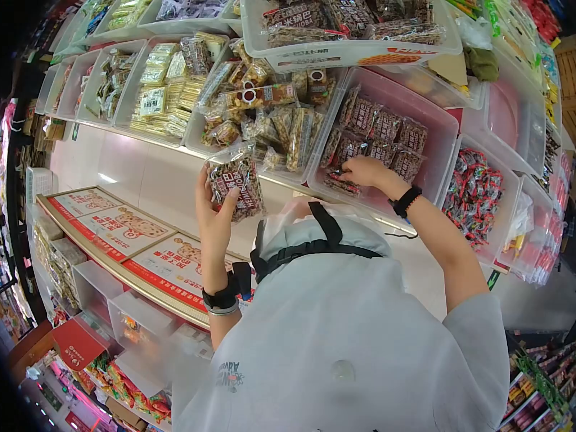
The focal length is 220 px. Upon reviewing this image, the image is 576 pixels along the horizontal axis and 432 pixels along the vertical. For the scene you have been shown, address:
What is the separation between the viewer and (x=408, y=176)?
51.4 cm

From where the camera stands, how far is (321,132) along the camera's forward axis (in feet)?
1.402

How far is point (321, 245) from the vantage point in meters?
0.359

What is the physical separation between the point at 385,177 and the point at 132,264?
1.102m

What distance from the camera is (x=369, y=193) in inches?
22.91

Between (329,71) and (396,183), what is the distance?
309mm

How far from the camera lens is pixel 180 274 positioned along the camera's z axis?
0.986m

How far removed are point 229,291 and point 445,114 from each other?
1.963 ft

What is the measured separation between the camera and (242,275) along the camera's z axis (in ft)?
1.249

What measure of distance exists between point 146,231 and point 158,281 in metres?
0.488

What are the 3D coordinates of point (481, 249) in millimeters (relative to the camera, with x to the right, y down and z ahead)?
(596, 105, 488)

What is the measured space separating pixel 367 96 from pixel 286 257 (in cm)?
45.3

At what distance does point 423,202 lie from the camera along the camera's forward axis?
1.027 ft

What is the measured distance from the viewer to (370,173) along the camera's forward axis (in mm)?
390

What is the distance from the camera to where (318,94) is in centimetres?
42.6

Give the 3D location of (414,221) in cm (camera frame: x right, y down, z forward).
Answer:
(21.1, 0.9, 32.9)

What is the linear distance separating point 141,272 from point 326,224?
90.2 cm

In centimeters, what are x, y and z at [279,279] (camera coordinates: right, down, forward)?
(-1.2, 8.4, 28.7)
